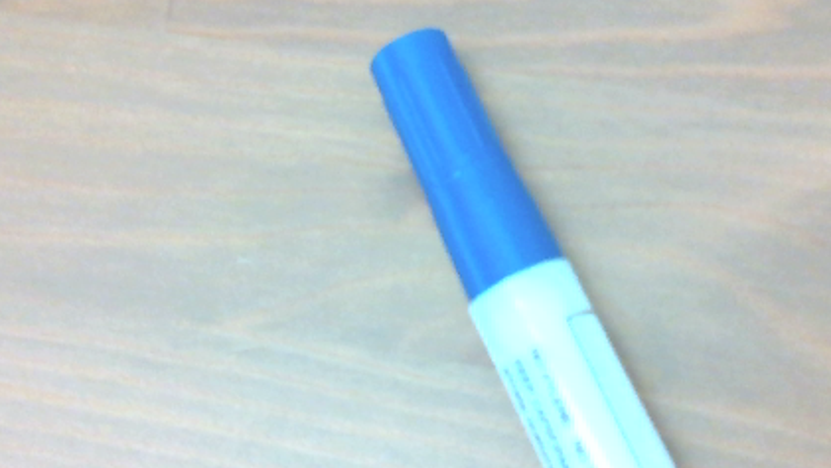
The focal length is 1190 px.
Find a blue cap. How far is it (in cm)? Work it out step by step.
Pixel: (496, 234)
Edge pixels: (399, 38), (512, 271)
Apparent size = √((512 − 399)² + (271 − 38)²) = 259 px
True size ≈ 3.9 cm
Depth = focal length × true size ÷ apparent size = 1190 × 3.9 ÷ 259 = 17.9 cm
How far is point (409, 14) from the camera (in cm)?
19.2
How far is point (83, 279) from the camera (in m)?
0.19
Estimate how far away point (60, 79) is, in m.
0.20
